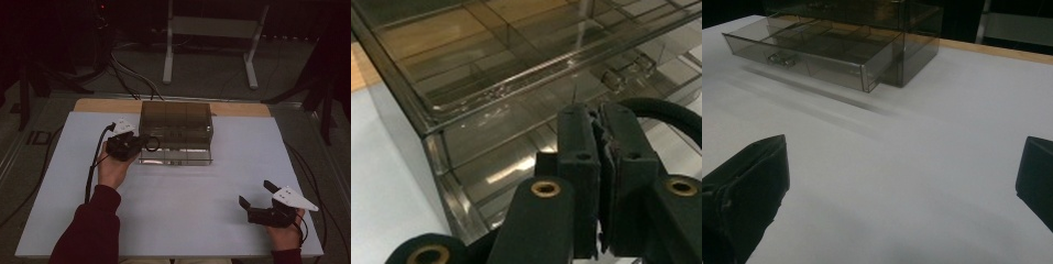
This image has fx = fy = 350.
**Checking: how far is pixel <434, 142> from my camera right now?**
145 millimetres

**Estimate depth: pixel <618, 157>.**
78 millimetres

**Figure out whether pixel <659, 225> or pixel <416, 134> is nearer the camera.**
pixel <659, 225>

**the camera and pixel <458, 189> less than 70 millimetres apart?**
nope

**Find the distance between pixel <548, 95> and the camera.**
172 millimetres

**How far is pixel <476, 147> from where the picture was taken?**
167 millimetres

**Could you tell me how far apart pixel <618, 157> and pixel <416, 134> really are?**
89 millimetres

